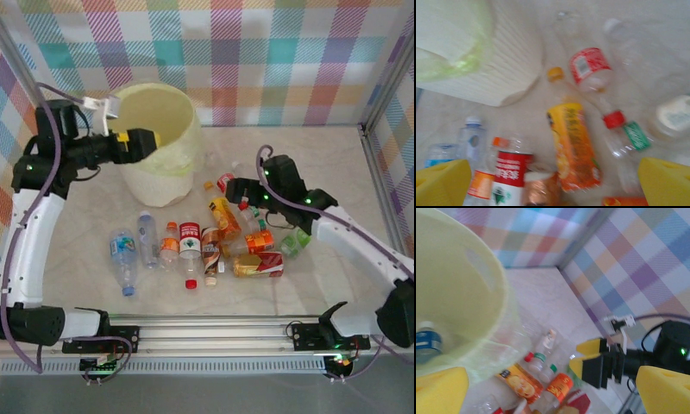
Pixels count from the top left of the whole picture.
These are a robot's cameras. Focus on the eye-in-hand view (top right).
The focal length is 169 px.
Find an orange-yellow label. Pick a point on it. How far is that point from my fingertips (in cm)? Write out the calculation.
Where the fingertips would meet: pixel (553, 167), depth: about 9.3 cm
Orange-yellow label: pixel (572, 146), depth: about 24.0 cm
Forward = object depth - fingertip depth = 24.0 - 9.3 = 14.7 cm
Right of the fingertips: about 2.9 cm
Down from the fingertips: about 2.5 cm
Straight-line distance = sqrt(forward^2 + right^2 + down^2) = sqrt(14.7^2 + 2.9^2 + 2.5^2) = 15.2 cm
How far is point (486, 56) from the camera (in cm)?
24.1
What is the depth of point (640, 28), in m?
0.30
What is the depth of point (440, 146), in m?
0.39
